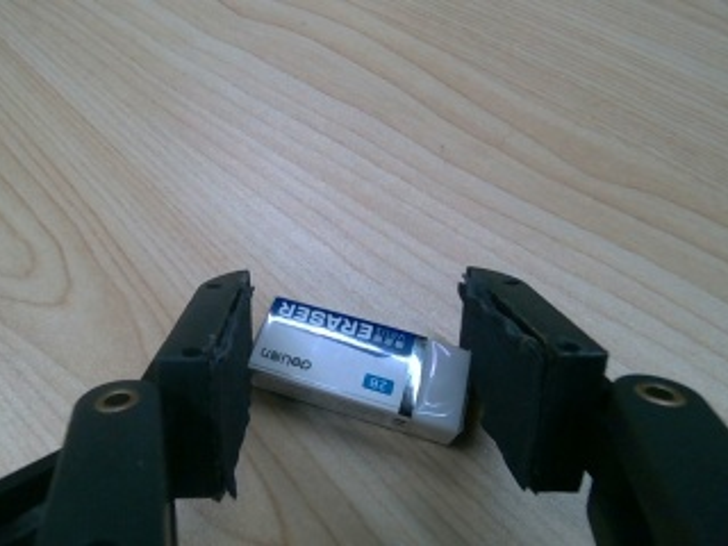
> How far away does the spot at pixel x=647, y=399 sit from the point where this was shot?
6.6cm.
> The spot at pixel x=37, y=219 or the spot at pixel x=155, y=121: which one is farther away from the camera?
The spot at pixel x=155, y=121.
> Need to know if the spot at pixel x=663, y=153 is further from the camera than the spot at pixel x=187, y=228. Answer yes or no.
Yes.
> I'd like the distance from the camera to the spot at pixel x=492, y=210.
13.5cm.
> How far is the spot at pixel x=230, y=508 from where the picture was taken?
9.3cm.
